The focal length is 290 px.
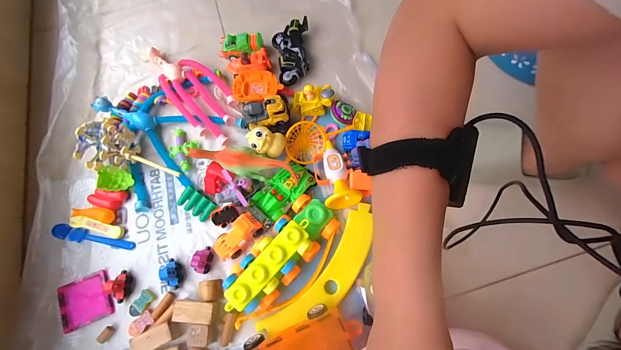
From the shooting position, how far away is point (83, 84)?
1.978ft

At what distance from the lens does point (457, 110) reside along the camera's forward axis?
0.20 metres

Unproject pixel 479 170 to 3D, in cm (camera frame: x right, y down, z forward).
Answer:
(28.4, -0.8, 49.0)

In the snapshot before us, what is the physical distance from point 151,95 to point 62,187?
9.36 inches

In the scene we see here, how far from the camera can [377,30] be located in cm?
61.9

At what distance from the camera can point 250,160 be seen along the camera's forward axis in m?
0.48

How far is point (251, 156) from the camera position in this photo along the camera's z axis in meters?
0.48

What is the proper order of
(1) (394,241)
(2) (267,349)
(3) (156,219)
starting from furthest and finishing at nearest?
(3) (156,219), (2) (267,349), (1) (394,241)

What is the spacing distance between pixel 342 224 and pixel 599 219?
15.94 inches

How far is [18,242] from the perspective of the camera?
1.664ft

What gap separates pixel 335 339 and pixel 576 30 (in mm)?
401

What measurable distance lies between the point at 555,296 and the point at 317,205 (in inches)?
15.53

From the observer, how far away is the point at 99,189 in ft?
1.72

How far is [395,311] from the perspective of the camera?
0.19 meters

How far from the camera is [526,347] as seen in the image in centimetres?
43.0

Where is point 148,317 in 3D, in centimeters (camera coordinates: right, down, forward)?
(-25.8, 22.6, 46.2)

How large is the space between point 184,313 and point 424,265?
39.2 centimetres

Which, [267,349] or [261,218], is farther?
[261,218]

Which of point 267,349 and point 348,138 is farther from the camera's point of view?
point 348,138

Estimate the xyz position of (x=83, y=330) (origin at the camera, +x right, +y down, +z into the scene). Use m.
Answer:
(-0.365, 0.250, 0.467)

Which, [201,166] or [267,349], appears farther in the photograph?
[201,166]

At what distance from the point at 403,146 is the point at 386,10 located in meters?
0.56

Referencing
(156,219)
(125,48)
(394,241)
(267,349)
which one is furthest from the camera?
(125,48)
